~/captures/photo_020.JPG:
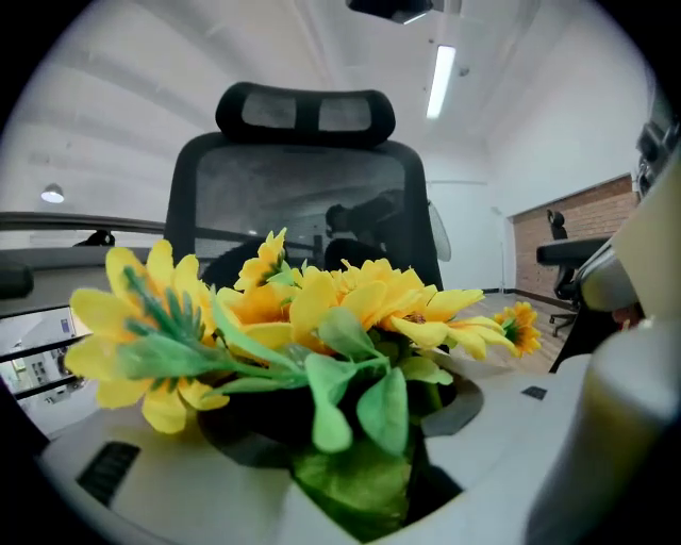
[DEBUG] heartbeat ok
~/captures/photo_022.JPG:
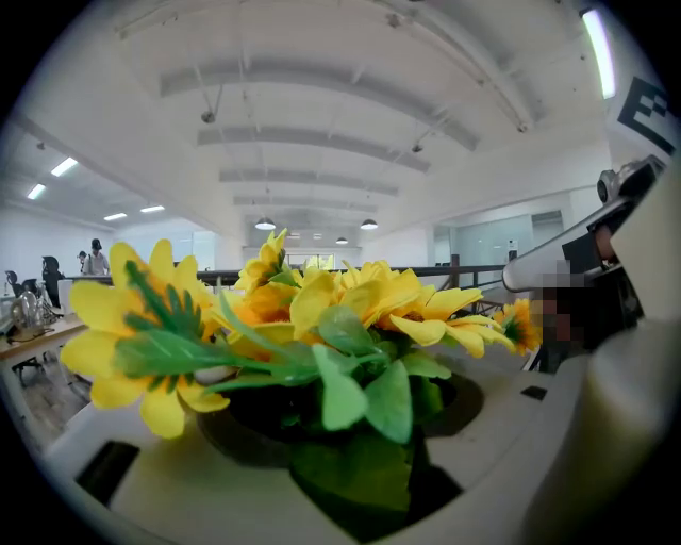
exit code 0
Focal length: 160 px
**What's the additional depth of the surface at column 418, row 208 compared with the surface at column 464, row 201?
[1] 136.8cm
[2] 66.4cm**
[1]

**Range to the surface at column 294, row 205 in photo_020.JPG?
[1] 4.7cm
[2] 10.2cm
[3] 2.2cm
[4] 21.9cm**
[4]

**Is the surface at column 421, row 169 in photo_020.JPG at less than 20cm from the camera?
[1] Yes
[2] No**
[2]

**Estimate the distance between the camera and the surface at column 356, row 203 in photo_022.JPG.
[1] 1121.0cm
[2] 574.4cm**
[2]

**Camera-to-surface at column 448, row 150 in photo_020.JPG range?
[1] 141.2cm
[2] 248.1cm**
[2]

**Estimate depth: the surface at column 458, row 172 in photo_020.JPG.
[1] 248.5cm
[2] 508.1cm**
[1]

